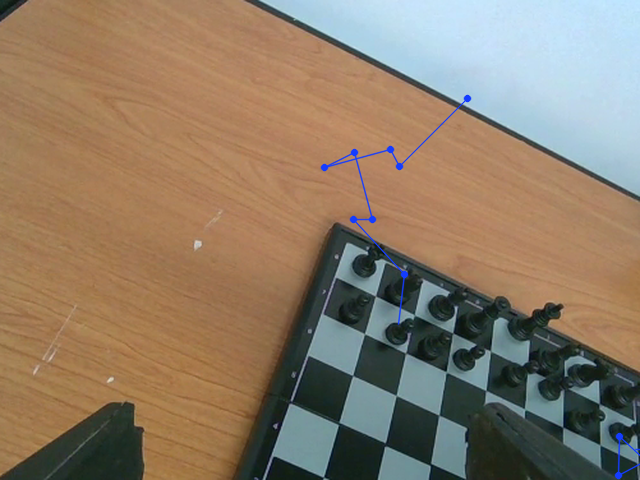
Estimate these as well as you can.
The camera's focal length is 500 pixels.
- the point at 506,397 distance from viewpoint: 34.9 cm.
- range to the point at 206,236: 35.2 cm.
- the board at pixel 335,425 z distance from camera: 29.6 cm.
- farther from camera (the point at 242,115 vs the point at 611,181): The point at 611,181.
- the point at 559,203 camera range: 51.3 cm.
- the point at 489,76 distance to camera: 54.3 cm.
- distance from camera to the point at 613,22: 47.0 cm.
